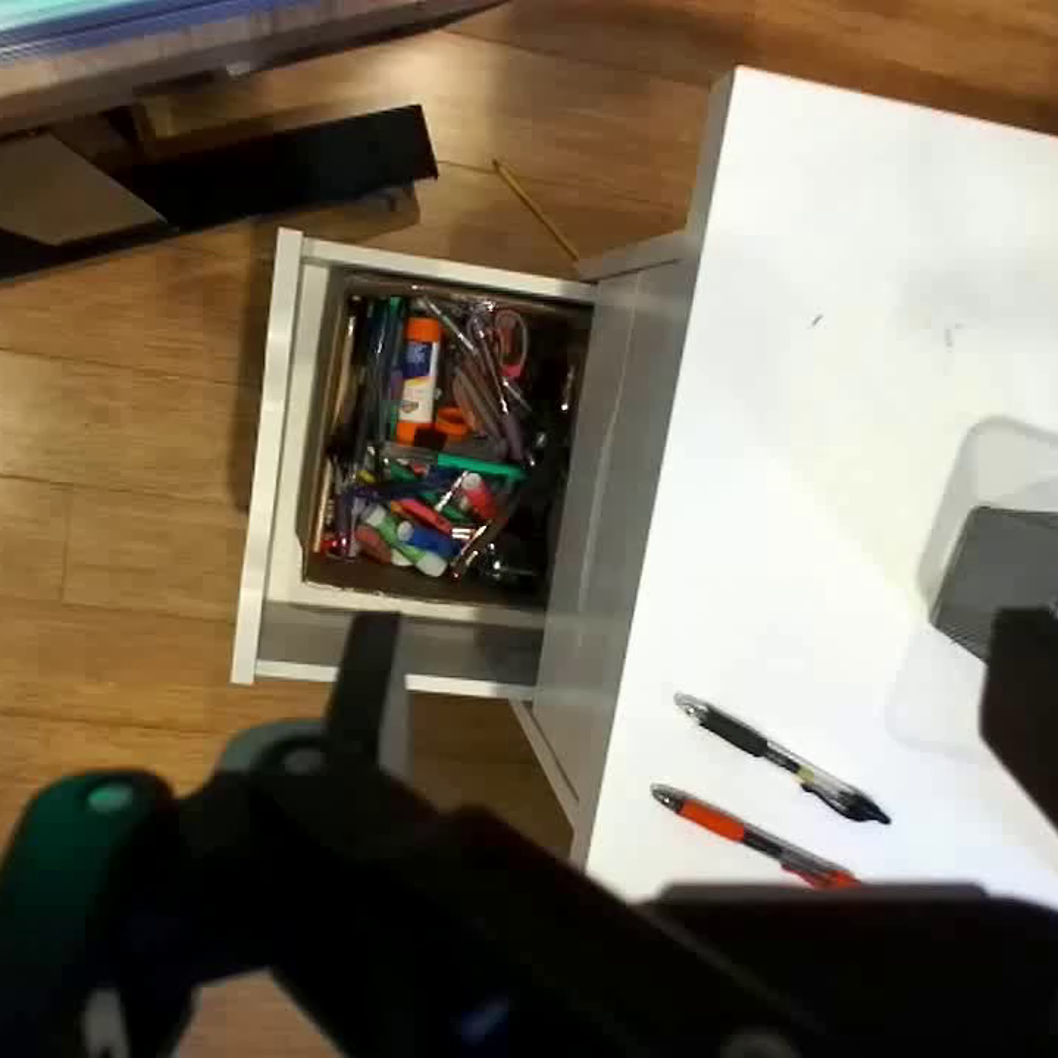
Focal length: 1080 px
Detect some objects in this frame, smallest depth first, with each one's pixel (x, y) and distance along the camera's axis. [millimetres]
- black pen: [847, 800], 573 mm
- red pen: [819, 872], 573 mm
- glue stick: [420, 350], 822 mm
- white drawer: [288, 625], 872 mm

